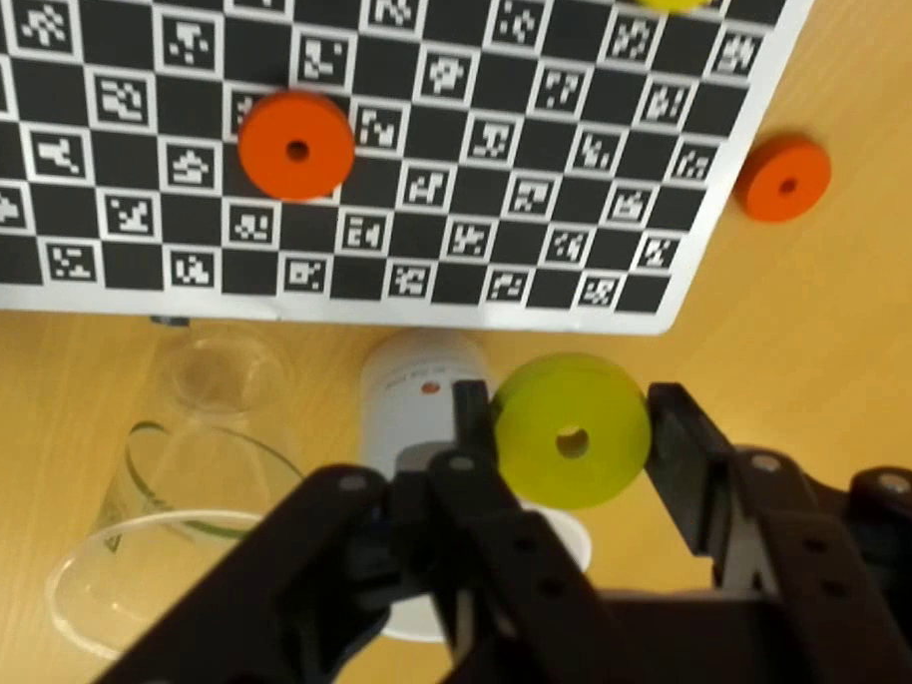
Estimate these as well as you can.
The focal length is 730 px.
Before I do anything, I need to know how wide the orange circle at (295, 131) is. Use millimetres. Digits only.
36
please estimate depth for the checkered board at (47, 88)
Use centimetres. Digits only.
21.8
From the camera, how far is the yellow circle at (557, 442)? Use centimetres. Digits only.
16.1
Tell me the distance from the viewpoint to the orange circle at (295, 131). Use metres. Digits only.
0.229
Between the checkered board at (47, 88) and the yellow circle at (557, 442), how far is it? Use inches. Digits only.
7.1
